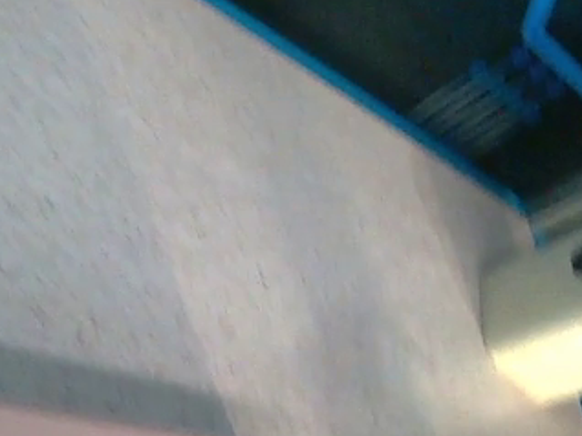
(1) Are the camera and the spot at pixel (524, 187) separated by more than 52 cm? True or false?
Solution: True
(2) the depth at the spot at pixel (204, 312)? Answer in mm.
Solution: Around 456 mm.
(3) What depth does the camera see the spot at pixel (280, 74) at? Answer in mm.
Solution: It's 674 mm away.
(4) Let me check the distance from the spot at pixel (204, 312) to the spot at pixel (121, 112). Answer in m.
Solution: It's about 0.149 m.
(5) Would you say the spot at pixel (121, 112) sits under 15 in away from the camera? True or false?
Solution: False
